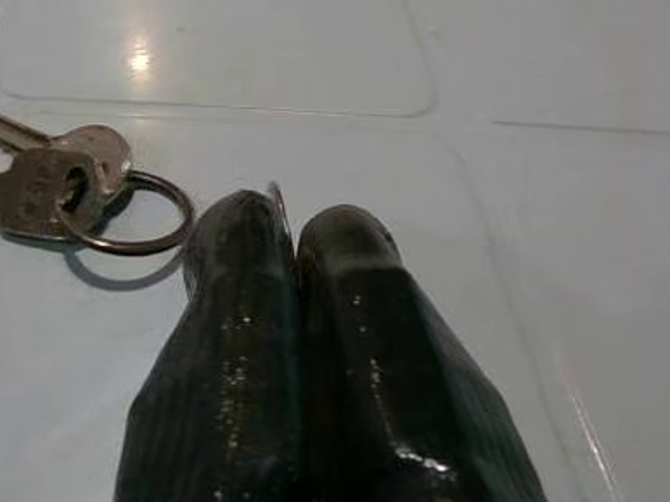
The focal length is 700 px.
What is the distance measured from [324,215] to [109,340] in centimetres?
4.9

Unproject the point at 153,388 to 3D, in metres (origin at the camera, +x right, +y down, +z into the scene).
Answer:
(-0.018, 0.014, 0.069)

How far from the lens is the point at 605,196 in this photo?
15.2 cm

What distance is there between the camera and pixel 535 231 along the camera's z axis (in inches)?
5.64

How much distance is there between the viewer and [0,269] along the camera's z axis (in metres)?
0.125

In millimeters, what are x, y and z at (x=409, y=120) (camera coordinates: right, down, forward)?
(17, -30, 164)

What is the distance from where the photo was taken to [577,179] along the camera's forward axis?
0.155 m

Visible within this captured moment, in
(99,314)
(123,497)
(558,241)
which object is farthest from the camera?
(558,241)

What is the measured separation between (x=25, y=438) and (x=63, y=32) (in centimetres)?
11.8

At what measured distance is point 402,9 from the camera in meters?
0.197

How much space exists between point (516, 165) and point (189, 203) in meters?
0.071

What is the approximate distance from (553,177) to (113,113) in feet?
0.323

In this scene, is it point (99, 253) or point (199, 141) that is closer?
point (99, 253)

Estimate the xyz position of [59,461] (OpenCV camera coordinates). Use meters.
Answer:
(-0.041, 0.032, 0.104)

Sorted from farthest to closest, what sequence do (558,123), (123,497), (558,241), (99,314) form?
(558,123) > (558,241) > (99,314) > (123,497)

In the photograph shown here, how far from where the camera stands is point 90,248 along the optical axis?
0.126 meters

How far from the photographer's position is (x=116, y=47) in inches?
6.93

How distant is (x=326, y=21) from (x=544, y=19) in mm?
61

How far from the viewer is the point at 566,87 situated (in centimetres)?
17.7

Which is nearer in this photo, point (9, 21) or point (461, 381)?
point (461, 381)

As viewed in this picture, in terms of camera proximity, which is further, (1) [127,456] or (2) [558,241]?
(2) [558,241]

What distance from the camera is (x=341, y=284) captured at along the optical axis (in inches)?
2.94
